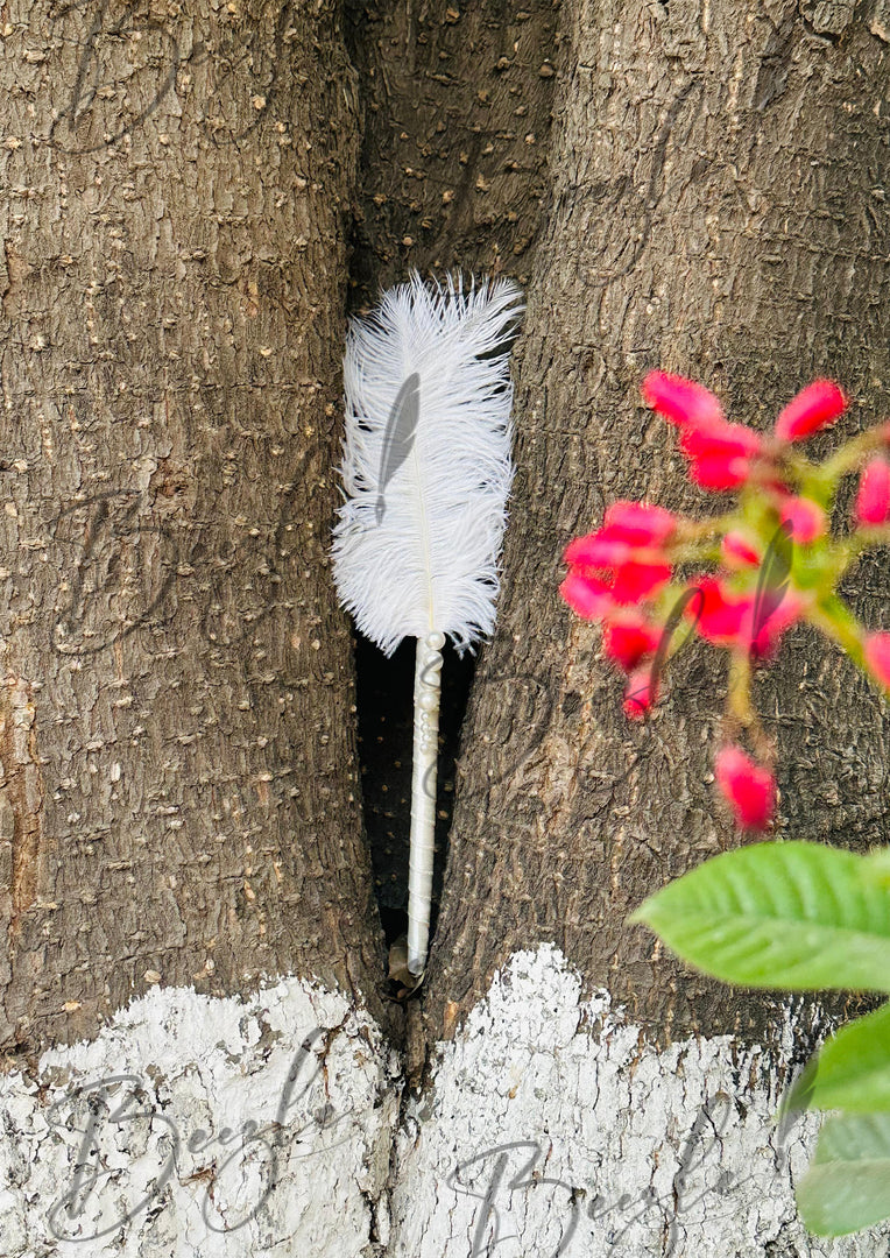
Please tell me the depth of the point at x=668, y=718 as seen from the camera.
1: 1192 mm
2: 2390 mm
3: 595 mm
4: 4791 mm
3
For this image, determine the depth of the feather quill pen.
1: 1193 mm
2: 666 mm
2
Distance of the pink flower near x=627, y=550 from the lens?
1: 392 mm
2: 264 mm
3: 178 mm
1
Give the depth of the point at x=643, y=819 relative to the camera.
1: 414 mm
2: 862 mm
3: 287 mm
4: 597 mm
4
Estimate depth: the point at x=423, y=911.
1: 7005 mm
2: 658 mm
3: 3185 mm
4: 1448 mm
2
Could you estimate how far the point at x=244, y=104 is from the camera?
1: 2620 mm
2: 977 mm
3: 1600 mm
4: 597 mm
4
